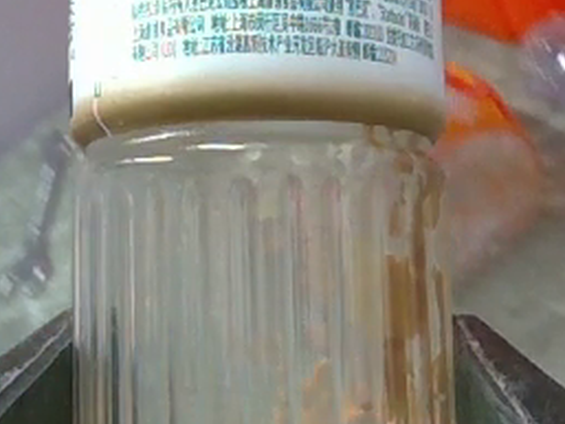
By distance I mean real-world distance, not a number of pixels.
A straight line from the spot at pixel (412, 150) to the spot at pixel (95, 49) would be 4.1 centimeters long.
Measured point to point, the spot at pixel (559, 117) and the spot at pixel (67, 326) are 40.2 centimeters apart.
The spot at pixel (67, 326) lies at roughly 13.6 centimeters from the camera.
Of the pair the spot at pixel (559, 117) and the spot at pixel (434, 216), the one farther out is the spot at pixel (559, 117).
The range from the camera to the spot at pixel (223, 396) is 10.8 centimeters.
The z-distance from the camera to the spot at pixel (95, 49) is 11.7 centimeters.
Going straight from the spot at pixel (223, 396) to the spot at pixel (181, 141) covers 3.0 centimeters.
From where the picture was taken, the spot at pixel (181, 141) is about 11.2 centimeters away.
